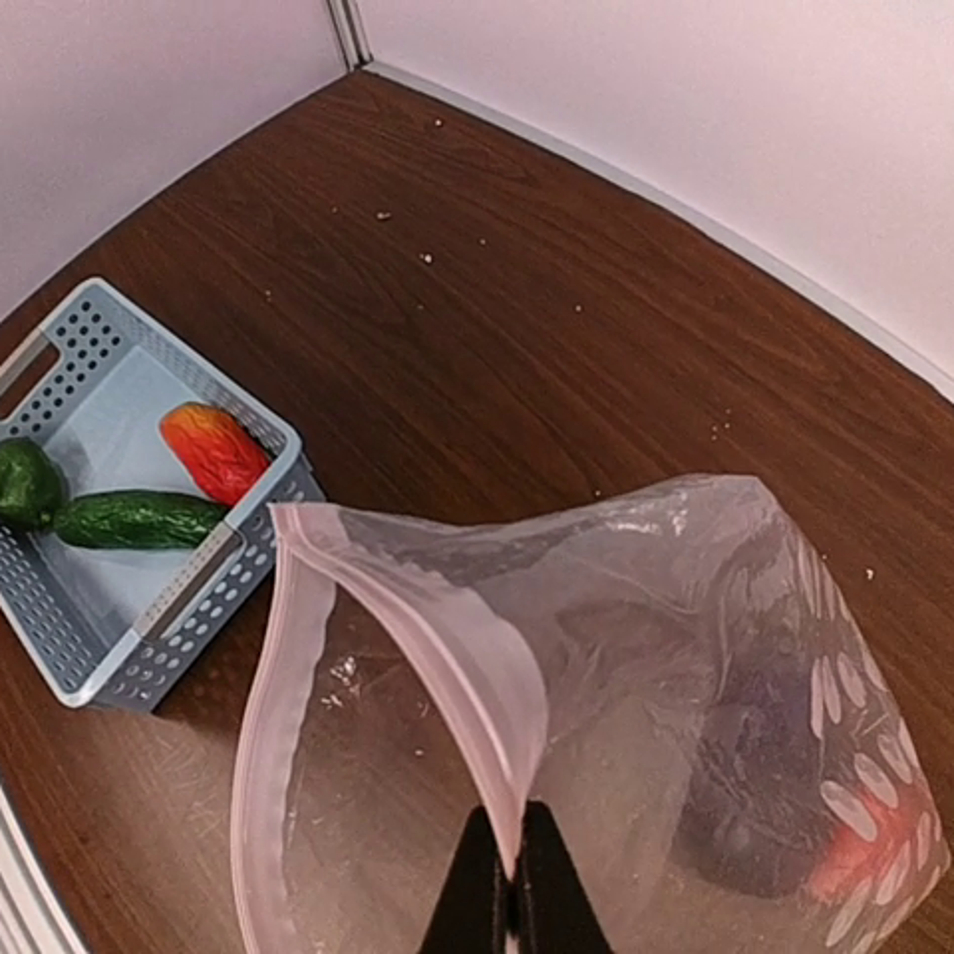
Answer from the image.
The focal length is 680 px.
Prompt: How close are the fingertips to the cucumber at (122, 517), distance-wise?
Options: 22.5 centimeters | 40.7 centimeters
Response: 40.7 centimeters

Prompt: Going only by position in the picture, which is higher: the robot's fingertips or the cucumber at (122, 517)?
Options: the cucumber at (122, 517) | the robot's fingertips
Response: the cucumber at (122, 517)

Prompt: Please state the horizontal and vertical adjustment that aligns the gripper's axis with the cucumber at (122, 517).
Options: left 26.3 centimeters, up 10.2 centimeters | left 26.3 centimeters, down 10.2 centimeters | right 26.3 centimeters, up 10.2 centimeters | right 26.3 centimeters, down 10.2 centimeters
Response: left 26.3 centimeters, down 10.2 centimeters

